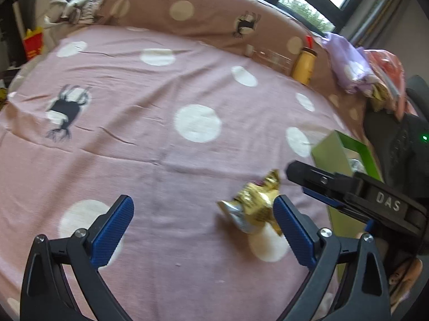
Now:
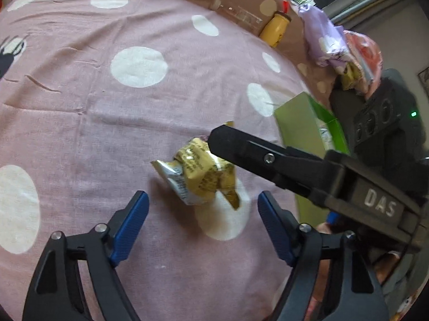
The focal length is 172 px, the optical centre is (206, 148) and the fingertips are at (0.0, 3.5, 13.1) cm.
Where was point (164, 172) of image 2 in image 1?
[228, 209]
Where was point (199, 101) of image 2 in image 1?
[249, 150]
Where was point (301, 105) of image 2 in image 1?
[333, 143]
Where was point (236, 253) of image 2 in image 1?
[279, 272]
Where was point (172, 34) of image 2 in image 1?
[219, 90]
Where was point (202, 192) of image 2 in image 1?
[257, 222]
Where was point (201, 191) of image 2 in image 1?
[257, 222]
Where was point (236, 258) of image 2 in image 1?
[279, 277]
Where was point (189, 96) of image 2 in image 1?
[241, 147]
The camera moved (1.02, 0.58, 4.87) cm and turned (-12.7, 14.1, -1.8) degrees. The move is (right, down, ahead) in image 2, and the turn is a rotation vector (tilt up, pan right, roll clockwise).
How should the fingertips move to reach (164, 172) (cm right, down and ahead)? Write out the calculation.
Same point in image 1: (228, 209)
Lens distortion: too large to triangulate
Depth by eye ~ 12.6 cm
Right of the camera = (x - centre x) * depth / focal length = (164 - 206) * 12.6 / 172 = -3.1 cm
Down from the camera = (y - centre y) * depth / focal length = (172 - 148) * 12.6 / 172 = 1.8 cm
Offset = (right, down, depth) - fingertips = (-3.1, 1.8, 12.6) - (0.0, 3.5, 13.1) = (-3.1, -1.7, -0.5) cm
Between the fingers? maybe
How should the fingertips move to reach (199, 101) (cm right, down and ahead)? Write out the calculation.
Same point in image 1: (249, 150)
Lens distortion: too large to triangulate
Depth by eye ~ 20.1 cm
Right of the camera ~ -0.7 cm
Down from the camera ~ -5.7 cm
Offset = (right, down, depth) - fingertips = (-0.7, -5.7, 20.1) - (0.0, 3.5, 13.1) = (-0.7, -9.2, 7.0) cm
Between the fingers? no
